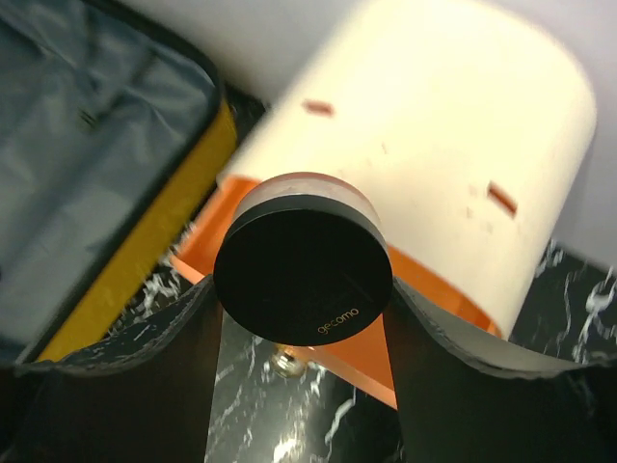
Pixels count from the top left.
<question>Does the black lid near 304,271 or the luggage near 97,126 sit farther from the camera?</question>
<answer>The luggage.</answer>
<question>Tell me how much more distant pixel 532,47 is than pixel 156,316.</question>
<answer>11.8 centimetres.</answer>
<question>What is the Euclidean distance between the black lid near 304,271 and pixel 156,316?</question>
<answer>4.5 centimetres.</answer>
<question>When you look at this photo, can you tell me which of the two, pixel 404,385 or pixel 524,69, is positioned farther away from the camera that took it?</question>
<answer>Pixel 524,69.</answer>
